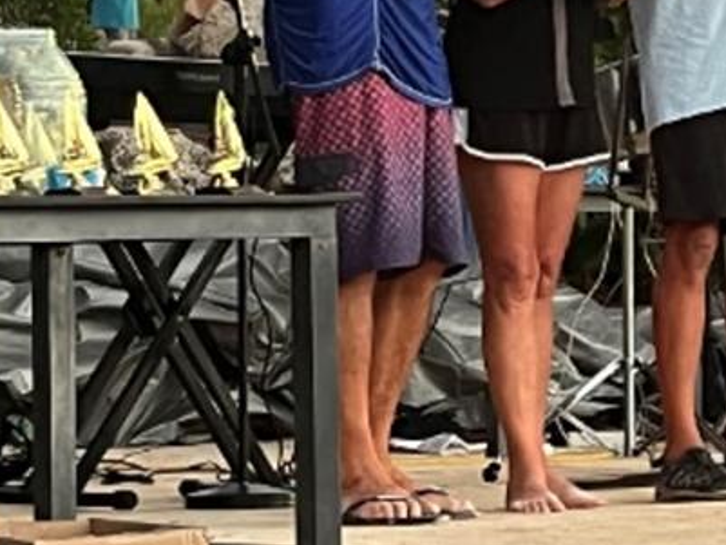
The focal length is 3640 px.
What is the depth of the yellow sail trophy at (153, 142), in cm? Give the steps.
Endpoints: (146, 96), (140, 194)
Physical span ≈ 15.1 cm
Apparent span = √((146 − 140)² + (194 − 96)²) = 98 px
Depth = focal length × physical span ÷ apparent span = 3640 × 15.1 ÷ 98 = 560.9 cm
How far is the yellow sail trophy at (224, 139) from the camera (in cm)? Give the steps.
Endpoints: (225, 92), (213, 188)
Physical span ≈ 15.0 cm
Apparent span = √((225 − 213)² + (188 − 92)²) = 97 px
Depth = focal length × physical span ÷ apparent span = 3640 × 15.0 ÷ 97 = 562.9 cm
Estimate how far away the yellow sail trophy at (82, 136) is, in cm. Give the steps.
Endpoints: (67, 92), (88, 189)
Physical span ≈ 15.0 cm
Apparent span = √((88 − 67)² + (189 − 92)²) = 99 px
Depth = focal length × physical span ÷ apparent span = 3640 × 15.0 ÷ 99 = 551.5 cm
